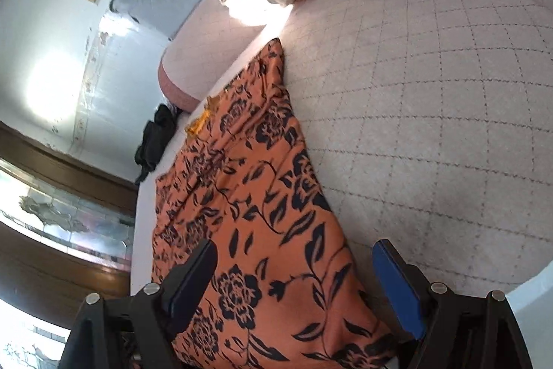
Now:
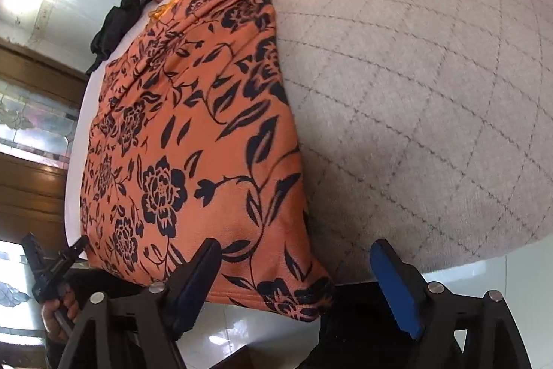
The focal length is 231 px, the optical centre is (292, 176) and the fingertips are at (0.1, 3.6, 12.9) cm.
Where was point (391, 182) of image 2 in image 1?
[423, 251]
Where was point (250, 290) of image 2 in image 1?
[326, 361]
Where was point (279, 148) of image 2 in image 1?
[331, 248]
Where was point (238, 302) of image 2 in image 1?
out of view
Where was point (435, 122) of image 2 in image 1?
[447, 191]
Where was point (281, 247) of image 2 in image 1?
[346, 321]
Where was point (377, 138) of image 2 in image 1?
[404, 220]
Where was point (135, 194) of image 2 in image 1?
[211, 297]
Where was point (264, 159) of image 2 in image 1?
[321, 258]
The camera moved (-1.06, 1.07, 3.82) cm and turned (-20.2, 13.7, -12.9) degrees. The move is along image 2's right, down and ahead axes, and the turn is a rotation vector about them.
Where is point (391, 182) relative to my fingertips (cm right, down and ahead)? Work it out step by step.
Same point in image 1: (423, 251)
Lens distortion: too large to triangulate
Estimated depth ≈ 12.3 cm
Right of the camera ≈ 5.6 cm
Down from the camera ≈ 0.3 cm
Offset = (right, down, depth) - fingertips = (5.6, 0.3, 12.3) - (0.1, 3.6, 12.9) = (5.5, -3.3, -0.6) cm
Would closing now pinch that exact spot? no
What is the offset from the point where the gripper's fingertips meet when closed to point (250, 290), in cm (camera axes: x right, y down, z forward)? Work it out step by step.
Same point in image 1: (326, 361)
Lens distortion: too large to triangulate
Estimated depth ≈ 14.4 cm
Right of the camera ≈ -2.9 cm
Down from the camera ≈ 7.9 cm
Offset = (right, down, depth) - fingertips = (-2.9, 7.9, 14.4) - (0.1, 3.6, 12.9) = (-3.0, 4.3, 1.5) cm
Would closing now pinch that exact spot? no
